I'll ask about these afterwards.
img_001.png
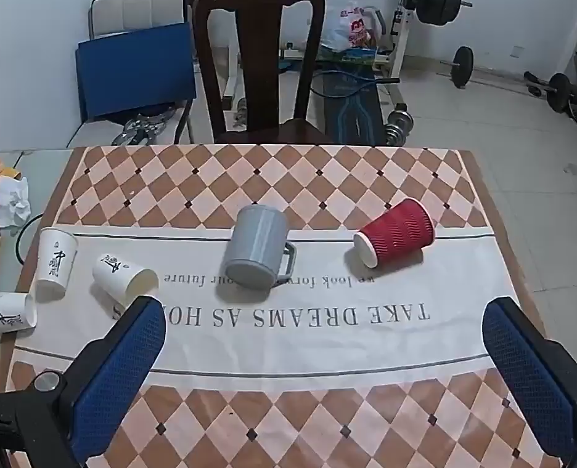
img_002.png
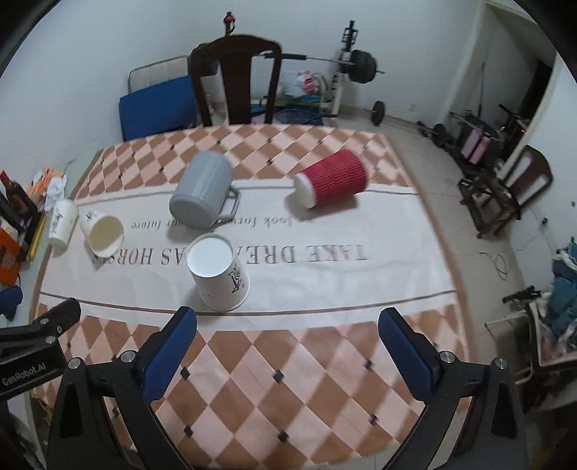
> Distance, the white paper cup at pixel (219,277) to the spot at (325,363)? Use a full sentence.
Measured point to point, the white paper cup at pixel (219,277) and the spot at (325,363) are 0.167 m apart.
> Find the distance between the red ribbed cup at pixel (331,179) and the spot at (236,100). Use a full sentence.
The estimated distance from the spot at (236,100) to the red ribbed cup at pixel (331,179) is 0.812 m.
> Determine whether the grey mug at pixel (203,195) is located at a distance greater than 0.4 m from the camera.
No
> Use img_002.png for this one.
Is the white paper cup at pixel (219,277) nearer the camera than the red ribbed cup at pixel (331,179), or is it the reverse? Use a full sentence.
Comparing the white paper cup at pixel (219,277) and the red ribbed cup at pixel (331,179), the smaller distance from the camera belongs to the white paper cup.
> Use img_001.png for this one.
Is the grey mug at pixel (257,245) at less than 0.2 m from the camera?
No
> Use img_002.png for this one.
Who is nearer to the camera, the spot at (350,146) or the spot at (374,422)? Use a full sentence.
The nearer to the camera, of the spot at (350,146) and the spot at (374,422), is the spot at (374,422).
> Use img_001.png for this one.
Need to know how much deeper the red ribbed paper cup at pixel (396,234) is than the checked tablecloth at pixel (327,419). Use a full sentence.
The extra depth of the red ribbed paper cup at pixel (396,234) over the checked tablecloth at pixel (327,419) is 0.102 m.
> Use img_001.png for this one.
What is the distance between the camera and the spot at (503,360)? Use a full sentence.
The z-distance from the camera to the spot at (503,360) is 0.097 m.
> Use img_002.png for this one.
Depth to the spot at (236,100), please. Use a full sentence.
The distance from the camera to the spot at (236,100) is 0.840 m.
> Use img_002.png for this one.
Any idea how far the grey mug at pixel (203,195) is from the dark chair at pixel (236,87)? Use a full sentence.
A straight line from the grey mug at pixel (203,195) to the dark chair at pixel (236,87) would be 0.821 m long.
